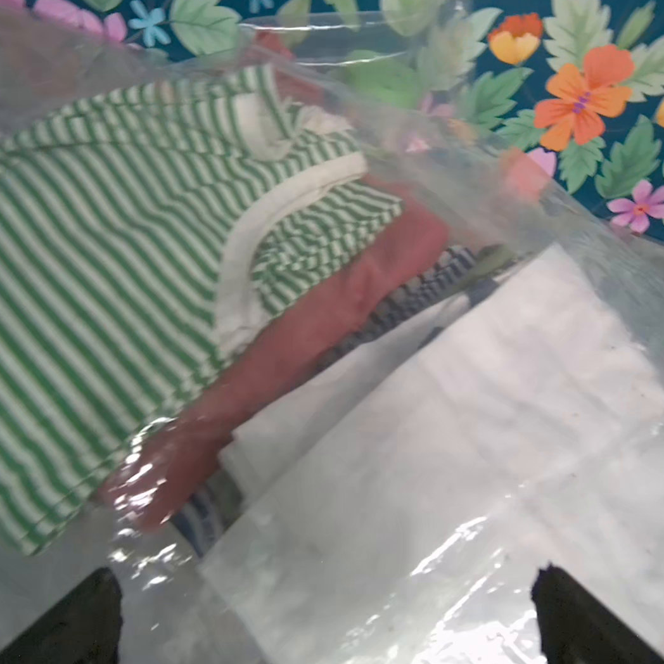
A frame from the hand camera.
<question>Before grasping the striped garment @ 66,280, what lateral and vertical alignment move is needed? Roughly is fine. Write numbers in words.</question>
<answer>Left: thirteen centimetres; up: two centimetres.</answer>
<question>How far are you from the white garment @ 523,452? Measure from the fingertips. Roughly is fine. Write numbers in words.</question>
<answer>Thirteen centimetres.</answer>
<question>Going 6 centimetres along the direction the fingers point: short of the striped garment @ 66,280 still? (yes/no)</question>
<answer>Yes.</answer>
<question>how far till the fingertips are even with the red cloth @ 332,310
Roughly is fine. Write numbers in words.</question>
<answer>Fifteen centimetres.</answer>
